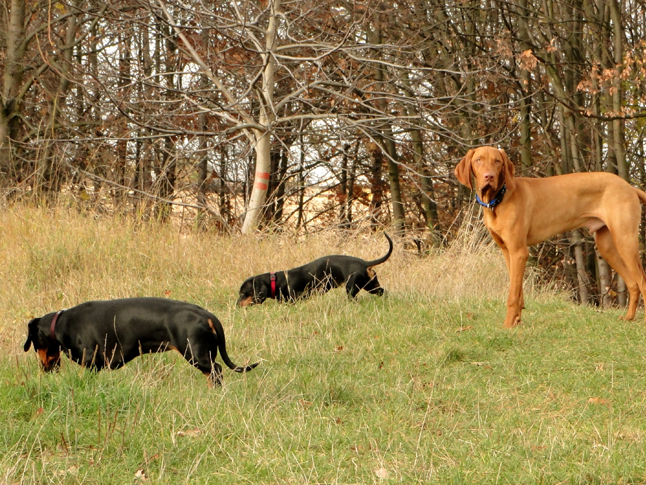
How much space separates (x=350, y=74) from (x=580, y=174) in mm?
8374

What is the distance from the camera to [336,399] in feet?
31.2

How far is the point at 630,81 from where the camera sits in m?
23.8

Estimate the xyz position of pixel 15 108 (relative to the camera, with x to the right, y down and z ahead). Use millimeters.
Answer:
(-6161, -2671, 30225)

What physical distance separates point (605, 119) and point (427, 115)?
2.57 m

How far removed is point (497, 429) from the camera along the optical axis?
8.24 m

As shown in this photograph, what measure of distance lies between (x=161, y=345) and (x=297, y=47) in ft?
47.7

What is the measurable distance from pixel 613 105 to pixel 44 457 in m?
19.4

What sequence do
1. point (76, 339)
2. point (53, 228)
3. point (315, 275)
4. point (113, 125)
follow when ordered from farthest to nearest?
point (113, 125) > point (53, 228) > point (315, 275) > point (76, 339)

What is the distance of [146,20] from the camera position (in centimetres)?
2618

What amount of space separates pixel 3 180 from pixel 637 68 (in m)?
12.1

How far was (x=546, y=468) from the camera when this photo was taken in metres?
6.70

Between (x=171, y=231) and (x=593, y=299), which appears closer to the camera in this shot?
(x=171, y=231)

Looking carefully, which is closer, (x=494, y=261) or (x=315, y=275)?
(x=315, y=275)

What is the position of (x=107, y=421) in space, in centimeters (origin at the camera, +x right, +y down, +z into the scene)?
(-107, 88, 748)

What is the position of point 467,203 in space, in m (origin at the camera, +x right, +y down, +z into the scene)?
(3.13, -0.84, 32.66)

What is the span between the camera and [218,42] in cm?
3253

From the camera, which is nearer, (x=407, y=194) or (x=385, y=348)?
(x=385, y=348)

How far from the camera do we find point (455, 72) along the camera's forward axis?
19487 mm

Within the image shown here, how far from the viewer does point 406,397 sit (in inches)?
375

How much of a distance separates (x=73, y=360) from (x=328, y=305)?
574 cm

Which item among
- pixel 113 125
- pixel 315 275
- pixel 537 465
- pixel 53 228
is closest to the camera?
pixel 537 465

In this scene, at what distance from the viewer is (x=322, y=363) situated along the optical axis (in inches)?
444
